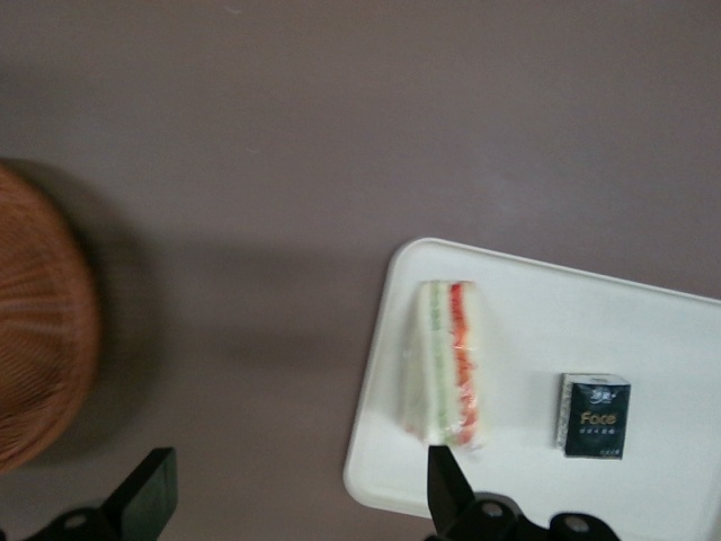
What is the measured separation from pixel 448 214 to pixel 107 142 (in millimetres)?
317

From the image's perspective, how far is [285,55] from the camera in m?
0.385

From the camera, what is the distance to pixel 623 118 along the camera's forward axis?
1.275 ft

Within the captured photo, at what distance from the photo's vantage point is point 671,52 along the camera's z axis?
1.255 feet

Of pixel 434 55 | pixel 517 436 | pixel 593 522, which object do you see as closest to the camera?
pixel 593 522

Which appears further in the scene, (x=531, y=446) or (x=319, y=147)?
(x=531, y=446)

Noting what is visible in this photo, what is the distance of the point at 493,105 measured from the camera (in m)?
0.388

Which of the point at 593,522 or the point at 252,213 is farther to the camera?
the point at 252,213

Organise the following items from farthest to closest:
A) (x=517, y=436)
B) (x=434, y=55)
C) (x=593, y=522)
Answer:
(x=517, y=436) → (x=434, y=55) → (x=593, y=522)

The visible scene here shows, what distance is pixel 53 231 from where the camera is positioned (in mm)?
350

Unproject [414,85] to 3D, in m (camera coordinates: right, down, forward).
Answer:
(0.045, -0.170, 0.387)

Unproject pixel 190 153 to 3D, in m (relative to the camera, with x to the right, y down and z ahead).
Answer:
(-0.157, -0.111, 0.395)

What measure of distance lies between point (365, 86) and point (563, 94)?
0.177 m

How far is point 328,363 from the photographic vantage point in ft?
1.361

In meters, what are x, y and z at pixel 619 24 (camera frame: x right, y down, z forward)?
(0.223, -0.220, 0.380)

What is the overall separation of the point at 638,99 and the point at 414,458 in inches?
15.28

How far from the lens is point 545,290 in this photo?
403mm

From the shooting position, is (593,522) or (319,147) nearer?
(593,522)

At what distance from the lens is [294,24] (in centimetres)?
38.2

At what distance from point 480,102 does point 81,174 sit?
14.47 inches

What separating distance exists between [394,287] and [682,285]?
26.8cm

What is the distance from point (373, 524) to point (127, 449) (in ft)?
0.829

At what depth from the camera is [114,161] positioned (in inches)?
15.59
